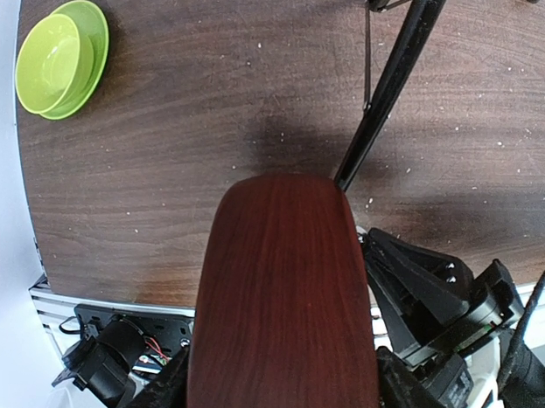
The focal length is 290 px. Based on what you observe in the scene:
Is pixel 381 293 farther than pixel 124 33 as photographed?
No

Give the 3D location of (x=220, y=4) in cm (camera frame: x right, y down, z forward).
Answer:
(-5.6, -20.8, 25.7)

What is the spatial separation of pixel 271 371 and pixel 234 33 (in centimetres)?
29.4

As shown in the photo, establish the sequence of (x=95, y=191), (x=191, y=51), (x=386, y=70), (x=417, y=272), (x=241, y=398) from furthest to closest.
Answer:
(x=95, y=191), (x=191, y=51), (x=417, y=272), (x=386, y=70), (x=241, y=398)

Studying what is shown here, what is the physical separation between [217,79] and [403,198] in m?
0.227

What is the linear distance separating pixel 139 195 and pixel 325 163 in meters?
0.208

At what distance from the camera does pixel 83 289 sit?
35.8 cm

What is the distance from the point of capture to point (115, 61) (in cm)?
28.0

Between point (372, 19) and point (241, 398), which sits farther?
point (372, 19)

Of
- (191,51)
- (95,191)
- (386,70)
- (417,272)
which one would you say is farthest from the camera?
(95,191)

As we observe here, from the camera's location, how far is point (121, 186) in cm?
31.4

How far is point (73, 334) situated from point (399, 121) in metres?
0.543

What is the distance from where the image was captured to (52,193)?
328 millimetres

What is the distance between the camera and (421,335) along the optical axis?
15.5cm

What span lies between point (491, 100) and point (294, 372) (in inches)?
13.20

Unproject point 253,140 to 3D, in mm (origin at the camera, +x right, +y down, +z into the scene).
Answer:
(-19, -63, 287)

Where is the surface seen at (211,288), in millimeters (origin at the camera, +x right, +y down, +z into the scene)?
(-20, 28, 93)

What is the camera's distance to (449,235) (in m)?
0.288

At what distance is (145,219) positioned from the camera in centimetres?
32.0

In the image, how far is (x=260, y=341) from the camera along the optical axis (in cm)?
7.6

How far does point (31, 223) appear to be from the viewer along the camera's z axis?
35.3cm

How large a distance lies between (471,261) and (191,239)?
33.0 cm
